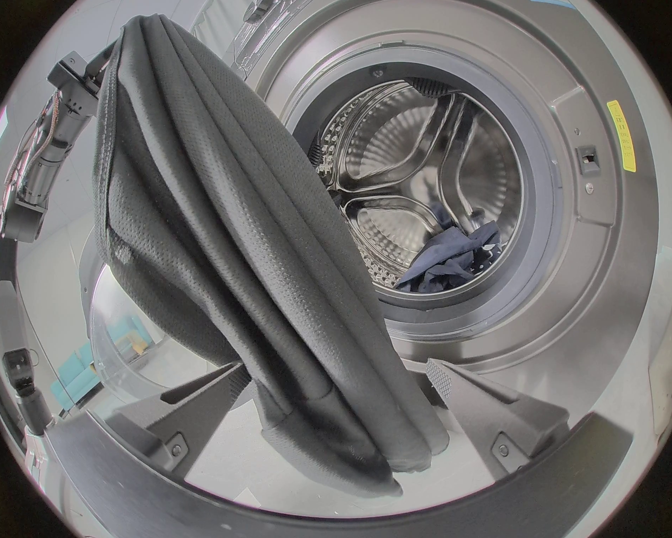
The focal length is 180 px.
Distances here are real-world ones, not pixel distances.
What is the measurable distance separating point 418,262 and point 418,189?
17.6cm

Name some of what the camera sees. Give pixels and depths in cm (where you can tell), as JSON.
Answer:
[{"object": "drum", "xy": [421, 175], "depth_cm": 35.7}, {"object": "hanging garment", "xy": [229, 231]}]

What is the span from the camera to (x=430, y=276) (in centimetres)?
29.0

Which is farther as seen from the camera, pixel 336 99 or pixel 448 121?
pixel 448 121

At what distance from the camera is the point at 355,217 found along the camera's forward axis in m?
0.53

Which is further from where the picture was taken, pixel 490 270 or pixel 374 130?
pixel 374 130

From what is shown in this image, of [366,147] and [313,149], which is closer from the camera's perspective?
[313,149]

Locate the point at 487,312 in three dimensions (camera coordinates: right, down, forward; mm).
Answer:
(150, 43, 148)

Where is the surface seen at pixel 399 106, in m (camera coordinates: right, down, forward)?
(0.140, -0.356, 0.309)

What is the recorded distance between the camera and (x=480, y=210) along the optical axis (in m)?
0.33

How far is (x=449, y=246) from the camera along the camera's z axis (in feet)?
0.94

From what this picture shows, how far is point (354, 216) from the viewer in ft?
1.75

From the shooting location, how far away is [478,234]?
0.32 meters

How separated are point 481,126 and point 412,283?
1.186 feet

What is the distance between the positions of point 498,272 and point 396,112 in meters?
0.39

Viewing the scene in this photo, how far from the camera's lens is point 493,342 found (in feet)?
0.51

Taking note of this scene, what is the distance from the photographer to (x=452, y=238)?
32.4 cm

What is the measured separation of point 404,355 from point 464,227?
0.30 metres
